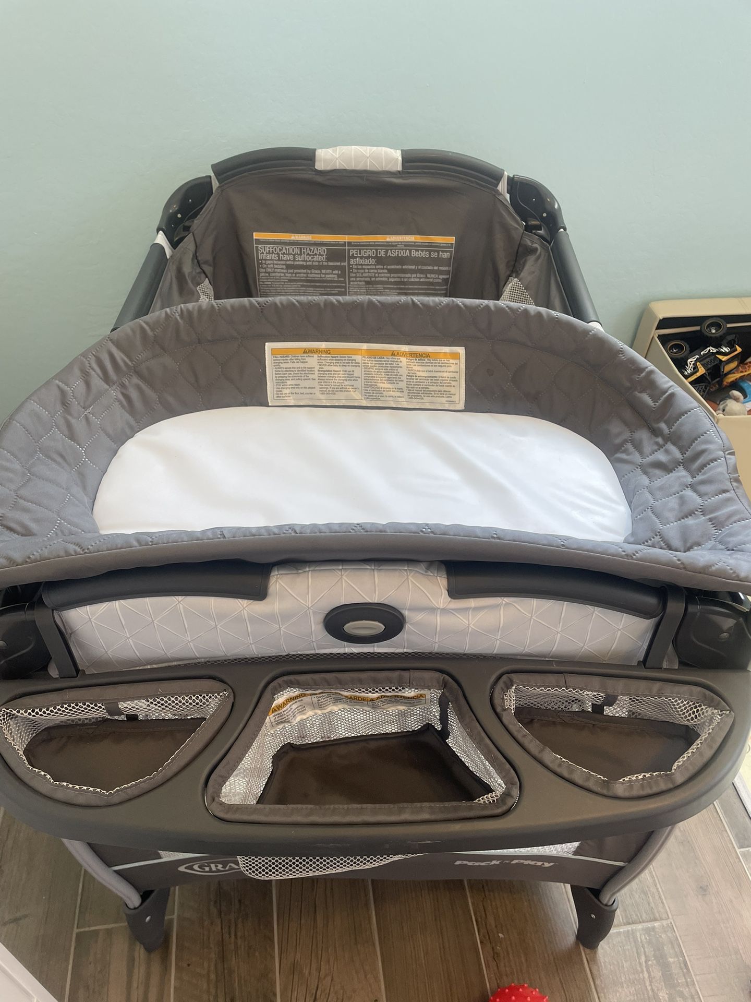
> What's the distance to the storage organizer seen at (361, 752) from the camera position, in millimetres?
Approximately 1026 mm.
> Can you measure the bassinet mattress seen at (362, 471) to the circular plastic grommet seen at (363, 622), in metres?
Looks like 0.302 m.
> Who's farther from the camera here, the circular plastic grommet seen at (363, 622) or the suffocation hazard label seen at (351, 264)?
The suffocation hazard label, by depth.
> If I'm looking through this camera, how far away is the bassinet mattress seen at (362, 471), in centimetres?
About 113.3 cm.
